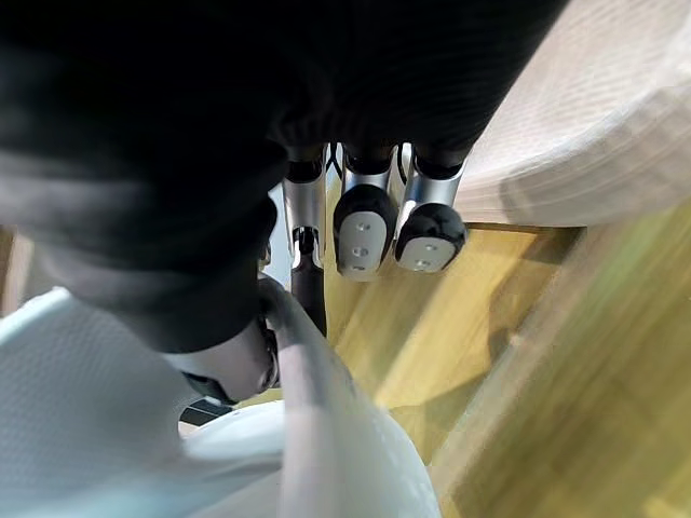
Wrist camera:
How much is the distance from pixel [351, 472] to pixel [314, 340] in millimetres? 31 mm
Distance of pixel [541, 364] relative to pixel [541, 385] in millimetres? 13 mm
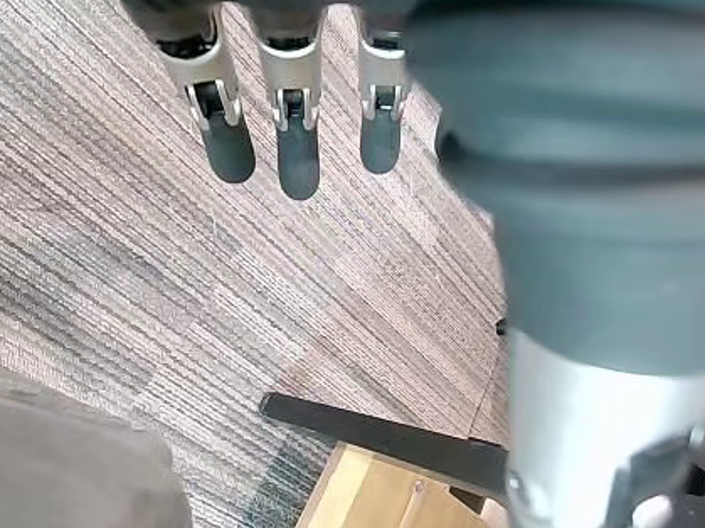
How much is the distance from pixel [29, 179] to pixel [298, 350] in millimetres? 264 mm
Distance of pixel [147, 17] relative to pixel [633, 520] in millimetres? 104 mm
